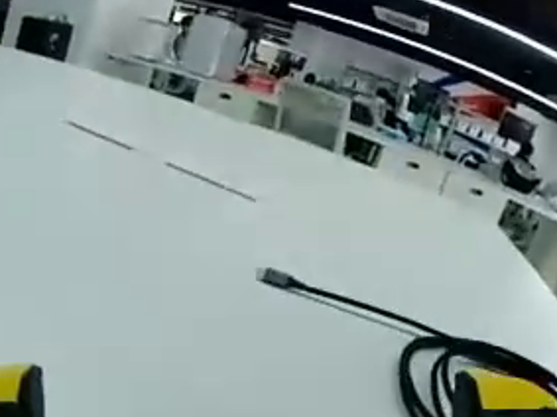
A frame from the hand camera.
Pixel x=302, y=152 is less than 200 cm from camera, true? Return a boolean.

true

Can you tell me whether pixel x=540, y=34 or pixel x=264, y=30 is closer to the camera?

pixel x=540, y=34

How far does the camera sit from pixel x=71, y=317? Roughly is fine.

approximately 19 cm

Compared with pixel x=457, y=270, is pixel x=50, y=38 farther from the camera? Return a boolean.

true

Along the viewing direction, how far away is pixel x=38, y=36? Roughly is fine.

approximately 249 cm

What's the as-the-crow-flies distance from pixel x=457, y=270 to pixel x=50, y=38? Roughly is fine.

approximately 305 cm

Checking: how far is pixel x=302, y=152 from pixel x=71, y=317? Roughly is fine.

approximately 74 cm

